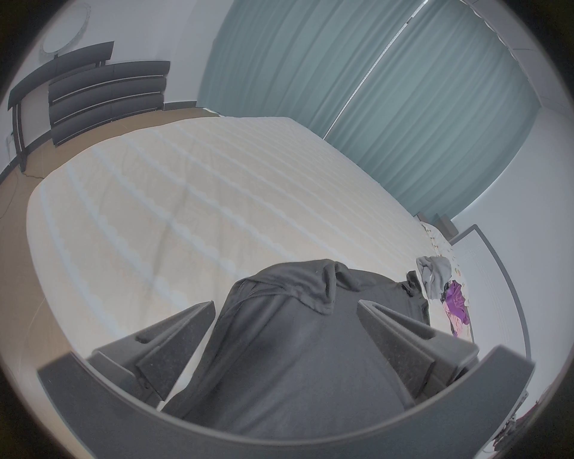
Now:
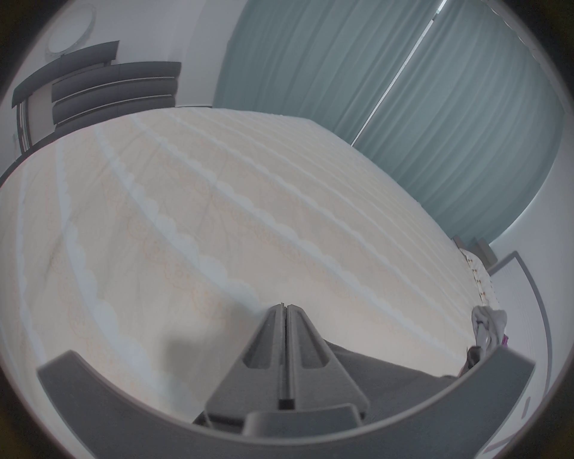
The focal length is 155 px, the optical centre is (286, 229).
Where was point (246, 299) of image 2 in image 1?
[270, 207]
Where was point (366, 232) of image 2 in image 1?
[320, 194]
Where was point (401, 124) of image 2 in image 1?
[366, 119]
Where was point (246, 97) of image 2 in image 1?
[230, 93]
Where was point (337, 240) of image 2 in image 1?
[303, 195]
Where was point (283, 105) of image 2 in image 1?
[264, 102]
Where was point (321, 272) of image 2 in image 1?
[296, 204]
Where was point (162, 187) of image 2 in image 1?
[227, 171]
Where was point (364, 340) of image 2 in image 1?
[315, 229]
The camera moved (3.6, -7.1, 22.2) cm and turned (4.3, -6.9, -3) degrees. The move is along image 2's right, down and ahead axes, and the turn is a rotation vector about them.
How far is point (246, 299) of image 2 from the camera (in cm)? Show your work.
In image 1: (270, 207)
Lens distortion: small
Without the rotation = (270, 207) rotated by (-4.3, 6.9, 3) degrees = (290, 219)
Disparity in y = 219 - 299 = -80 px
Pixels from centre = 219 - 229 = -10 px
Depth = (focal length * move down - pixels from centre * move ahead) / disparity = (155 * (-7.1) - (-10) * 22.2) / (-80) = (-1100.5 - (-222)) / (-80) = -878.5 / (-80) = 11.0 cm
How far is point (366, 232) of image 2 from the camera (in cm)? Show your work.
In image 1: (320, 194)
Lens distortion: too large to triangulate
Estimated depth ≈ 22.8 cm
